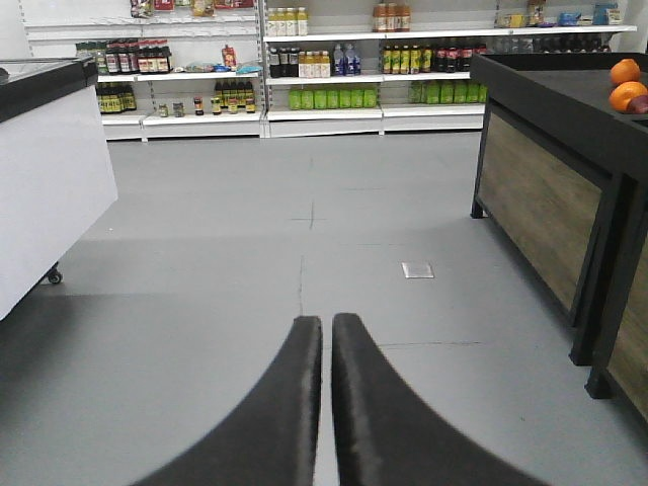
1. What distance is pixel (x=385, y=54) from the camera at? In cm, please. Round it. Write numbers in words.
three hundred eighty-eight centimetres
2. Which is closer: pixel (x=320, y=75), pixel (x=299, y=262)?
pixel (x=299, y=262)
3. Need the closer of pixel (x=247, y=155) and pixel (x=167, y=103) to the camera.
pixel (x=247, y=155)
